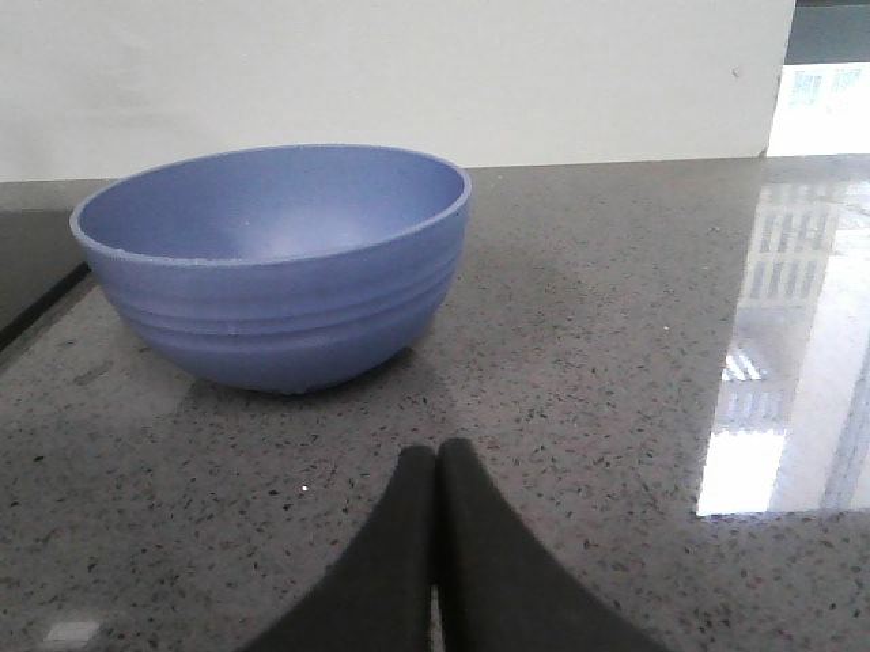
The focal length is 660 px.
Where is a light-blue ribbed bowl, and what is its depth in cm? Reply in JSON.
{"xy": [279, 260], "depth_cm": 19.7}
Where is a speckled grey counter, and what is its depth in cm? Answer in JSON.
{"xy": [612, 353], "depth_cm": 28.5}
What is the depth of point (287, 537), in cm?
19.7
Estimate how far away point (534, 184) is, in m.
0.51
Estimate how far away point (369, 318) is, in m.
0.22
